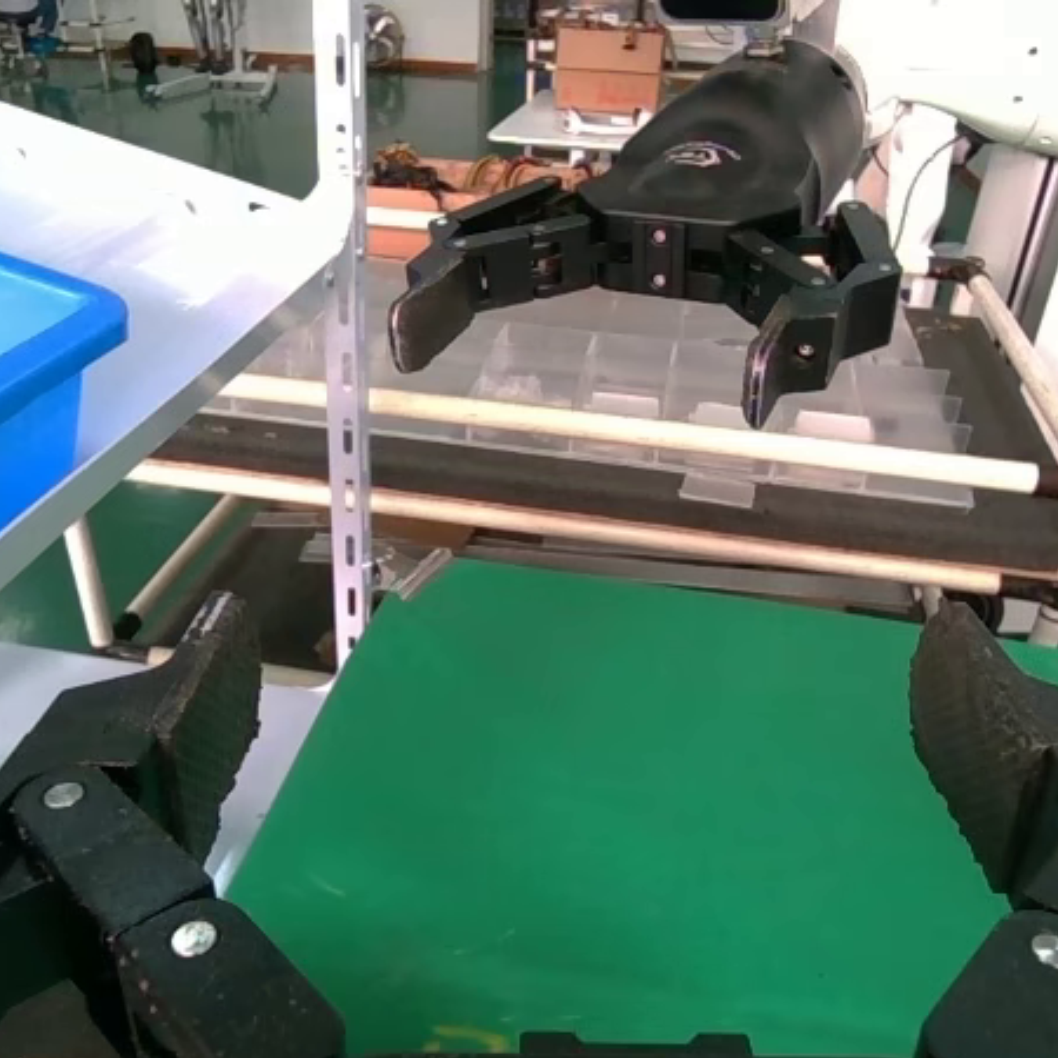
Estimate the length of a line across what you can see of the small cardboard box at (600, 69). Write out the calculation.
Actual span: about 34.5 cm
Opposite edges: (555, 68), (661, 72)
Span in the image = sqrt((661 - 555)^2 + (72 - 68)^2) = 106 px
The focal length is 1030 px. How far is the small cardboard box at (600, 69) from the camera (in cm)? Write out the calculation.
Distance from the camera = focal length * actual span / span in the image = 1030 * 34.5 / 106 = 335.2 cm
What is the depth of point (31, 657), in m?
0.936
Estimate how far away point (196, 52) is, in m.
4.808
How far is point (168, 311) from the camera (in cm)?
50.0
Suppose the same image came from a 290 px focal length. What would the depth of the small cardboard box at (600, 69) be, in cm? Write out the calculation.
Distance from the camera = focal length * actual span / span in the image = 290 * 34.5 / 106 = 94.4 cm
